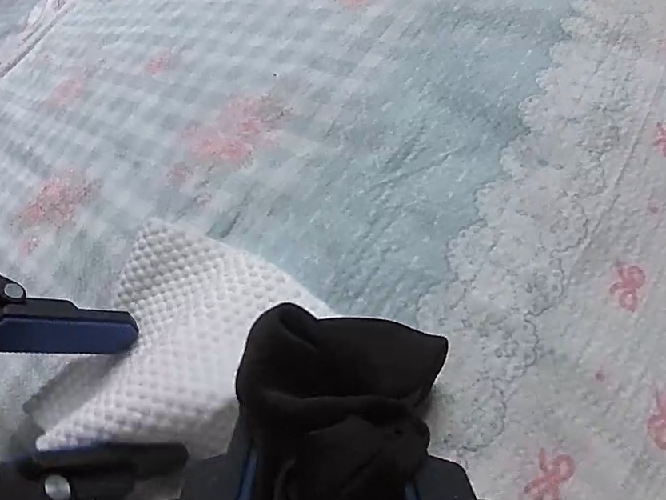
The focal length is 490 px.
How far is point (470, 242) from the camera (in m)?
0.141
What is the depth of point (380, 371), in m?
0.108
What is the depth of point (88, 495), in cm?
11.5
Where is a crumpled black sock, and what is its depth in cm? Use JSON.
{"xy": [338, 439], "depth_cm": 9.3}
